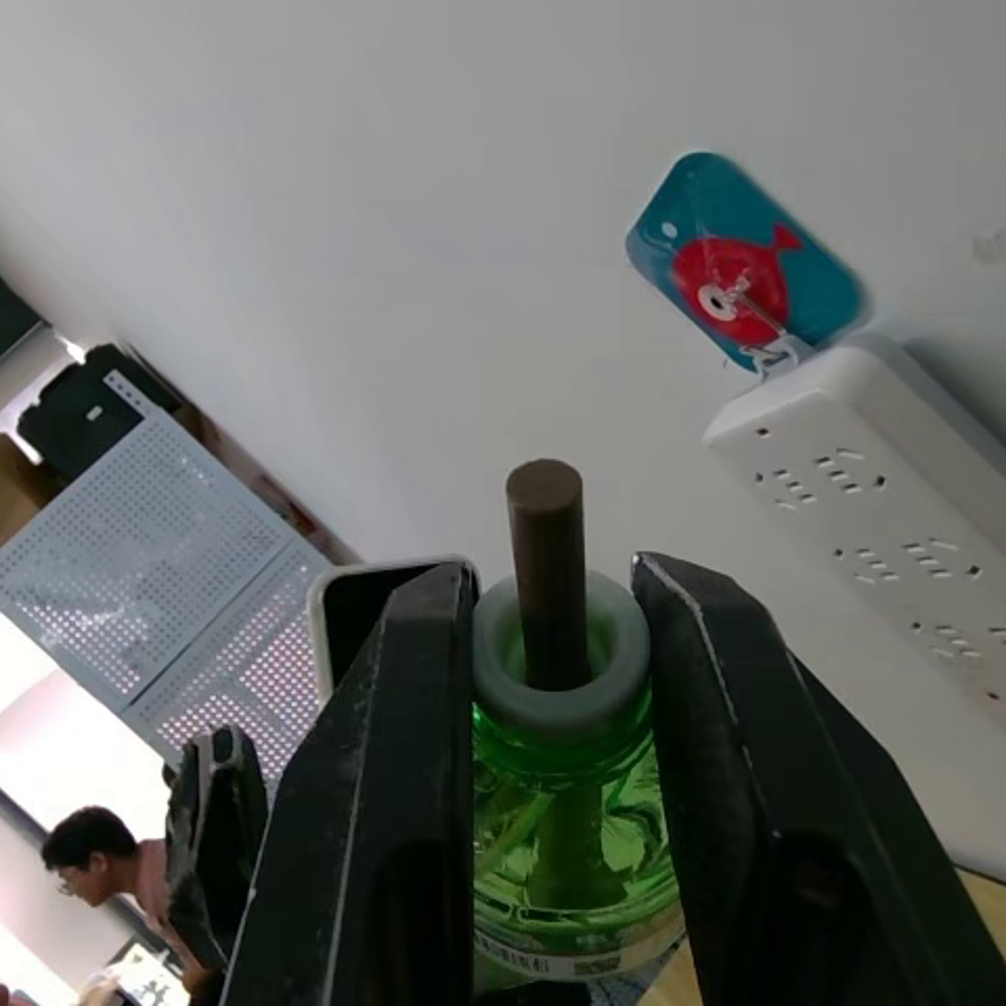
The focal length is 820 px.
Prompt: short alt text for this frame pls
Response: Gripper holding a green bottle

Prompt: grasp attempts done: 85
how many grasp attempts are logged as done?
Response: 85 grasp attempts are done.

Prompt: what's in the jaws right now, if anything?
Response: The jaws are around a clear green bottle with a dark rod sticking out of its neck.

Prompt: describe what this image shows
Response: A black two-jaw gripper is around a green bottle near a pale wall with a white power strip and a teal hook with a red fish on it, while a person and a perforated grey panel are visible at the left.

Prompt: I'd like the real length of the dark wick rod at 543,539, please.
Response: Around 25 mm, longest side.

